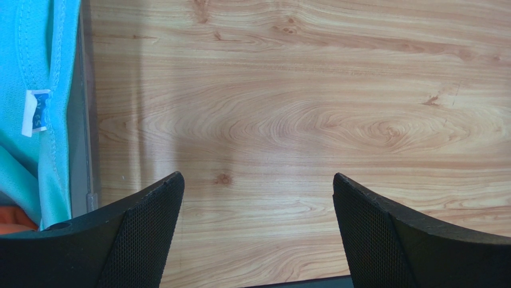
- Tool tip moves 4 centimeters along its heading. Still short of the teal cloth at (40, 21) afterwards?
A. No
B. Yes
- B
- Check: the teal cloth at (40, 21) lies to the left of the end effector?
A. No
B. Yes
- B
